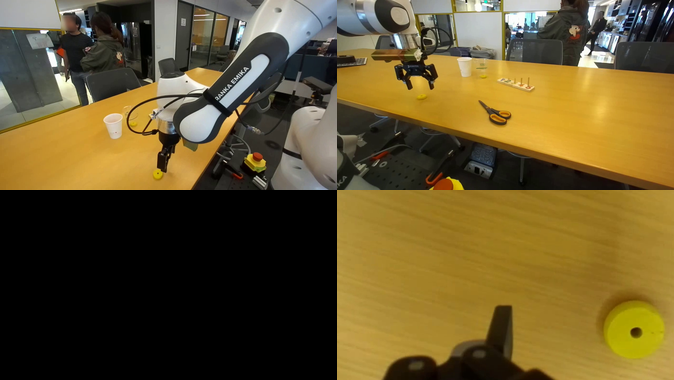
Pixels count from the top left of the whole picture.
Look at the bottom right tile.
Would you mind estimating how wide the yellow block seen at (x=632, y=343) is, in meters? Number only.
0.038
Can you tell how far the yellow block seen at (x=632, y=343) is from the camera, in meters? Number only.
0.219
